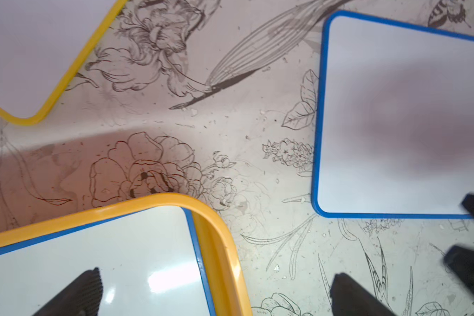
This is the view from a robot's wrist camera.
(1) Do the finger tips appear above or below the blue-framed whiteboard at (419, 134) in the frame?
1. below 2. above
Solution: 1.
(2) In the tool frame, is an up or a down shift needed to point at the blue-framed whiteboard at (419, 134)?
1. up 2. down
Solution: 2.
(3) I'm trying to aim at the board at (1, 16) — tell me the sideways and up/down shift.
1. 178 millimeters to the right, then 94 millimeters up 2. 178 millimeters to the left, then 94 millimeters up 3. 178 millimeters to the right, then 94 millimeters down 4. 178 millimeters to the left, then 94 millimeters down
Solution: 2.
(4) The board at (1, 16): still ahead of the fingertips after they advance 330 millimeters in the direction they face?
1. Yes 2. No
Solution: 2.
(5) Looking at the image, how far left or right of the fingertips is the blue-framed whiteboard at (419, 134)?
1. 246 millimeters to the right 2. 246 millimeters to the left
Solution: 1.
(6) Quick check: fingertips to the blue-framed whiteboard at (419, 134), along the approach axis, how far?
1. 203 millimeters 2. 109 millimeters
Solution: 1.
